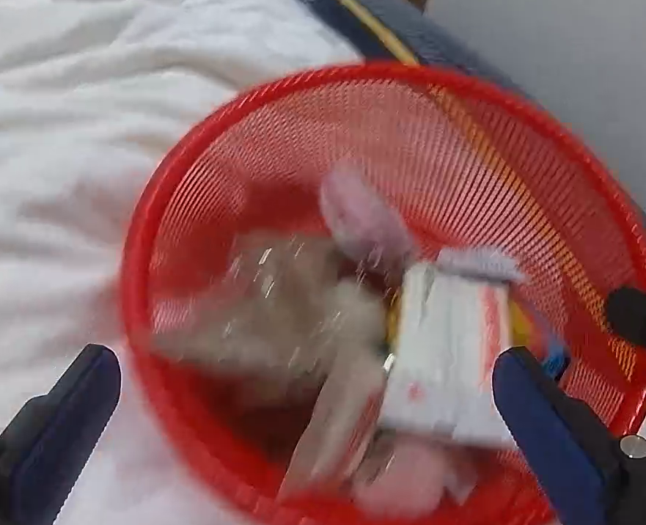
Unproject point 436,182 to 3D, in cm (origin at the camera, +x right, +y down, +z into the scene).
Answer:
(9.7, -6.7, 37.0)

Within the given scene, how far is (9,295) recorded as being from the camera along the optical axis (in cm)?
21.1

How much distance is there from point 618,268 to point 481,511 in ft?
0.626

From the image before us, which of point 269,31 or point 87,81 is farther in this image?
point 269,31

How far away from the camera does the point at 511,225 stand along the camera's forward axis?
35.1 cm

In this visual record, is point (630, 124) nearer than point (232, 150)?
No

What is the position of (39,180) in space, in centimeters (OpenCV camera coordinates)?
(-18.1, -4.8, 24.4)

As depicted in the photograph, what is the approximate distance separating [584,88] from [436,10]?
0.788 m

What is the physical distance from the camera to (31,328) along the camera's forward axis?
211 millimetres

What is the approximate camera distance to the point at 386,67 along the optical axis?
324 mm

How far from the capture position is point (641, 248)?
0.817 feet

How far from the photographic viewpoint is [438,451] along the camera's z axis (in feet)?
0.654

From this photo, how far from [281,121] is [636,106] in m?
1.189

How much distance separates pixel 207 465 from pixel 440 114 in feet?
0.991

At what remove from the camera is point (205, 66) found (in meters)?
0.454

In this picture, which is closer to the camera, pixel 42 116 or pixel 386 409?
pixel 386 409

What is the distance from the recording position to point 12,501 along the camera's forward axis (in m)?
0.055
